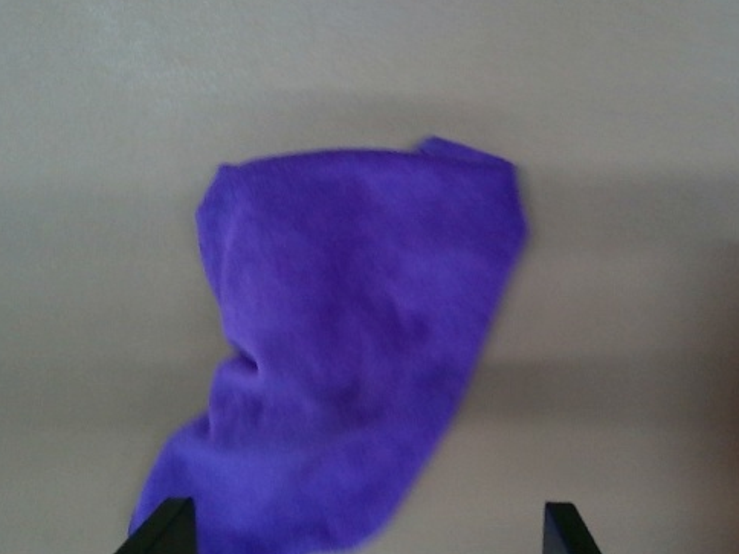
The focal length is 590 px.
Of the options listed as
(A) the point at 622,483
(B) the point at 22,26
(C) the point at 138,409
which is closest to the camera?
(B) the point at 22,26

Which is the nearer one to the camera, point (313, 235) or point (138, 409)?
point (313, 235)

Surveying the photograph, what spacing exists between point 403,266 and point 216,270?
0.261ft

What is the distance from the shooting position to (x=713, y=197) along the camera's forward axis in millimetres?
244

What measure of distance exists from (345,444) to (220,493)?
70mm

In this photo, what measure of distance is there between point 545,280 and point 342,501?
0.150 m

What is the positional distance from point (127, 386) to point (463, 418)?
169mm

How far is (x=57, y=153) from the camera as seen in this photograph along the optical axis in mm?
275

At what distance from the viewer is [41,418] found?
0.313 metres

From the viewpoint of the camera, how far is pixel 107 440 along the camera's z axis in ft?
1.025

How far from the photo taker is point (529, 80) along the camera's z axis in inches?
9.54

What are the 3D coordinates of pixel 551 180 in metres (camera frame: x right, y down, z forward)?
(0.079, -0.042, 0.252)

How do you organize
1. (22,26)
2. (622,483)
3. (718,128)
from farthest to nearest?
(622,483) → (22,26) → (718,128)

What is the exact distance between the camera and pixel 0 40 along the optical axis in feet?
0.870

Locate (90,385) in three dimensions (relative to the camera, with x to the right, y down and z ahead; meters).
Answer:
(-0.140, 0.055, 0.305)

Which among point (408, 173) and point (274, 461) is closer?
point (408, 173)

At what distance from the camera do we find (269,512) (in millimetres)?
299

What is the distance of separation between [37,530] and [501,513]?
0.834ft

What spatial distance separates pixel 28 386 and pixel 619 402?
294 millimetres

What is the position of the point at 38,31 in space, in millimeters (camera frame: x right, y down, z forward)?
(-139, -103, 262)

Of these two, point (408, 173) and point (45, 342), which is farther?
point (45, 342)

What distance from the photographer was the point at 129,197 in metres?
0.277

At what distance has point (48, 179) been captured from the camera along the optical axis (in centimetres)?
27.9
